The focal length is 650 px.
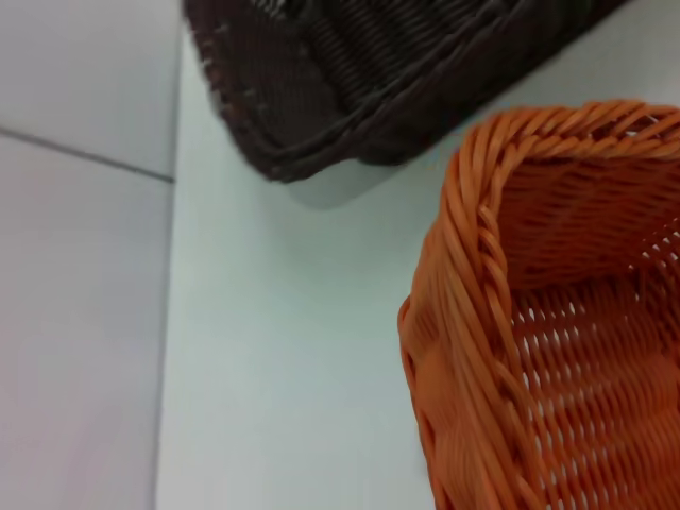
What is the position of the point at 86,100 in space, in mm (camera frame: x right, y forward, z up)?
(-173, 458, 111)

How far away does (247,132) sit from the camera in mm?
342

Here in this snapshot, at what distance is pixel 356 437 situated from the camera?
40.3 centimetres

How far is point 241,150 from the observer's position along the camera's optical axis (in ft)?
1.122

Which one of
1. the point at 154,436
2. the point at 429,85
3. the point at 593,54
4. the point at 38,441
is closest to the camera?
the point at 429,85

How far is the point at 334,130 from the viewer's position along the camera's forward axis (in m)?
0.318

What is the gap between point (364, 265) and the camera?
41.2cm

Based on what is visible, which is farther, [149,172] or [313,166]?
[149,172]

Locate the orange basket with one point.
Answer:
[553,351]

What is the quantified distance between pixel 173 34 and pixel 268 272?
220mm

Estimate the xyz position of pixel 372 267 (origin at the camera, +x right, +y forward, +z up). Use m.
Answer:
(0.025, 0.409, -0.006)

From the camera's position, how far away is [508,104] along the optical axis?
0.370 m

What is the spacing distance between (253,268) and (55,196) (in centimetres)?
13.9

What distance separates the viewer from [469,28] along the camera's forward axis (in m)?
0.284

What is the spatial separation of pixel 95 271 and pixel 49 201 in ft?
0.192

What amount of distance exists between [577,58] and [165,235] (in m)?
0.321

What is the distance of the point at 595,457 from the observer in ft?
0.889

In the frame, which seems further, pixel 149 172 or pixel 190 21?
pixel 149 172
